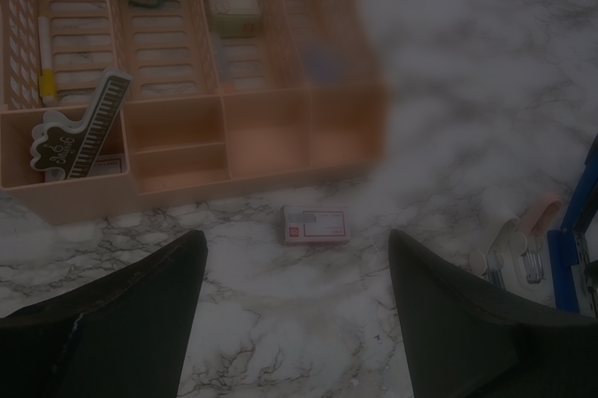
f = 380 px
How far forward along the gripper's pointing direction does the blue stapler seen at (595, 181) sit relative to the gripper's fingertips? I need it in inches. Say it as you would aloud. Eight inches.
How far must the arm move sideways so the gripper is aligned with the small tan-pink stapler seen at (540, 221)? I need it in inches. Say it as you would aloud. Ten inches to the right.
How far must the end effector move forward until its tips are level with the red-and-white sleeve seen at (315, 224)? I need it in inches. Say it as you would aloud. Five inches.
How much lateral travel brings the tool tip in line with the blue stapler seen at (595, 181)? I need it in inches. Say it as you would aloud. Thirteen inches to the right.
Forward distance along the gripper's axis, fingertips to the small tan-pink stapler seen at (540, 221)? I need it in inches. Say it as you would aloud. Six inches.
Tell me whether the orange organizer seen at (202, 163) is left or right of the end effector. Left.
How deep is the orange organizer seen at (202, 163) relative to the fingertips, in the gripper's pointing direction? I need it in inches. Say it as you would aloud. Seven inches.
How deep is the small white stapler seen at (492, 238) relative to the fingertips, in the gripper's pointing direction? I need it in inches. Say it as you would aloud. Five inches.
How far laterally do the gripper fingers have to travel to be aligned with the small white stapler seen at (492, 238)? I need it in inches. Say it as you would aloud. Eight inches to the right.
